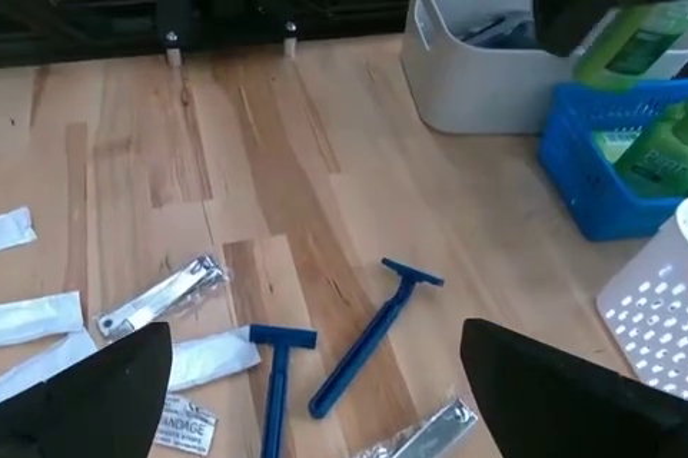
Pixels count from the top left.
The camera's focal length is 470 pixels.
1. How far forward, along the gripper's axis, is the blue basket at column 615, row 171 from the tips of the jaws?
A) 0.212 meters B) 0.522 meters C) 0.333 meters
A
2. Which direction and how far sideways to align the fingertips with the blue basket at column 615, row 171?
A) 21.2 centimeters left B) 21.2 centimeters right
B
